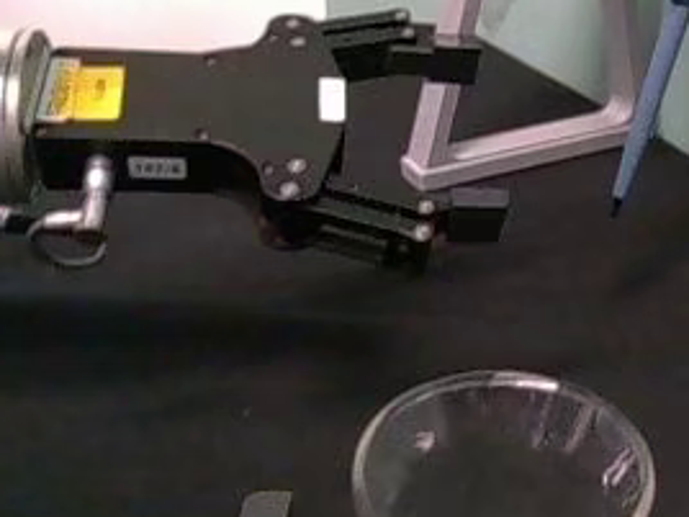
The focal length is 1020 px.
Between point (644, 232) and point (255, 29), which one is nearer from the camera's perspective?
point (644, 232)

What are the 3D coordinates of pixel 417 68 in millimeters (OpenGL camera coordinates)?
(27, 70, -368)

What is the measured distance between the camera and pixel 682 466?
1.172 feet

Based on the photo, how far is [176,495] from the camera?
0.361 metres

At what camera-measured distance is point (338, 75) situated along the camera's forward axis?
0.336 metres

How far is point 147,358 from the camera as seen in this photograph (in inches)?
16.92

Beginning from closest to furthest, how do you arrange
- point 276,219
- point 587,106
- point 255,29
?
point 276,219 → point 587,106 → point 255,29

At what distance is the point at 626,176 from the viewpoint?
0.396m

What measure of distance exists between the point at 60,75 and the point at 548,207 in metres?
0.288

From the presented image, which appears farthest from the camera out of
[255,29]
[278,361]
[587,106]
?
[255,29]

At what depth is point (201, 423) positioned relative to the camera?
393 millimetres

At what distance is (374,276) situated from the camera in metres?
0.478

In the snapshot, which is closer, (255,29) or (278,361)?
(278,361)

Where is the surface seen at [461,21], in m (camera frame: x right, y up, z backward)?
(0.061, 0.124, -0.520)

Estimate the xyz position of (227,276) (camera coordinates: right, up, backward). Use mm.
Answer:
(-54, -8, -484)

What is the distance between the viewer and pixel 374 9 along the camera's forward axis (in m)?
0.964

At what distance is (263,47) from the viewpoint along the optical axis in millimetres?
344

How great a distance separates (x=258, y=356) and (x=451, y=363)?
3.13 inches

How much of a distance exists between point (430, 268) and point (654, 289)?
0.105 meters

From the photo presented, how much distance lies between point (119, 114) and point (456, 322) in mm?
184

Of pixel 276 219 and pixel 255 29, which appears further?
pixel 255 29

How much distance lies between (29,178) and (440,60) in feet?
0.479

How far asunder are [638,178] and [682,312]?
141 millimetres
